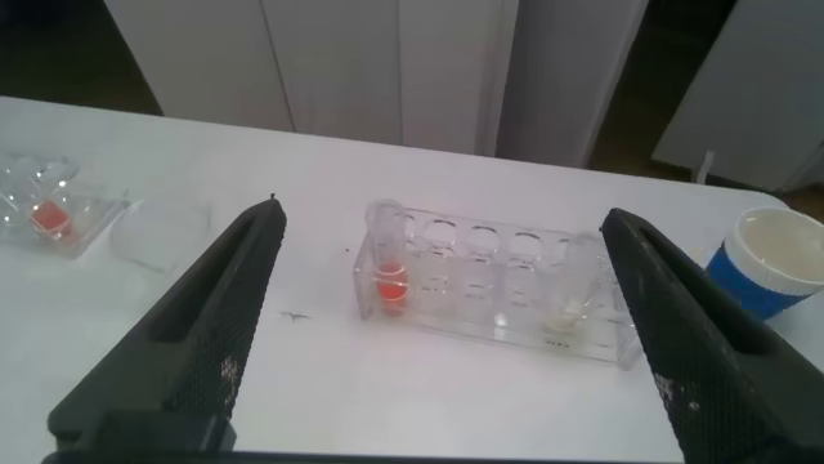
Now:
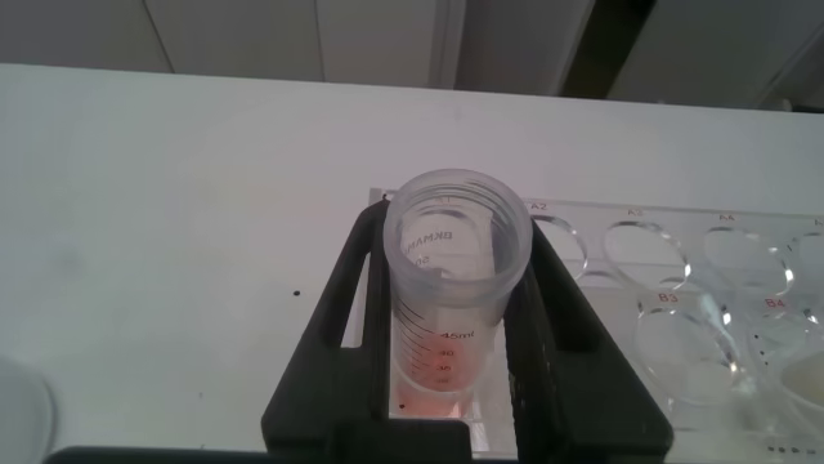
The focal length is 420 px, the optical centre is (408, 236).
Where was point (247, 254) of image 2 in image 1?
[324, 230]
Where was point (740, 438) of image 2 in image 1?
[528, 331]
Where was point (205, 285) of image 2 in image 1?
[304, 241]
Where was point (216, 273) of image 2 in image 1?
[310, 237]
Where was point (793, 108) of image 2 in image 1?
out of view
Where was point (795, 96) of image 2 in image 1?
out of view
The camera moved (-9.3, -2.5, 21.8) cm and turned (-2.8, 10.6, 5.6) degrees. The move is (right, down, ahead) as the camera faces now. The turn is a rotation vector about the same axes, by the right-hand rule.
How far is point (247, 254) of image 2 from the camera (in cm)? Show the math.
Match in image 1: (324, 230)
Lens distortion: small
Without the rotation = (324, 230) rotated by (2.8, -10.6, -5.6) degrees = (238, 221)
Disparity in y = 221 - 254 = -33 px
Pixels from centre = 221 - 236 = -15 px
Depth = (focal length × move down - pixels from centre × move ahead) / disparity = (420 × (-2.5) - (-15) × 21.8) / (-33) = (-1050 - (-327)) / (-33) = -723 / (-33) = 21.9 cm
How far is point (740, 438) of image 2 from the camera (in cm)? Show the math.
Match in image 1: (528, 331)
Lens distortion: small
Without the rotation = (528, 331) rotated by (2.8, -10.6, -5.6) degrees = (454, 299)
Disparity in x = 454 - 740 = -286 px
Pixels from centre = 454 - 408 = 46 px
Depth = (focal length × move right - pixels from centre × move ahead) / disparity = (420 × (-9.3) - 46 × 21.8) / (-286) = (-3906 - 1002.8) / (-286) = -4908.8 / (-286) = 17.2 cm
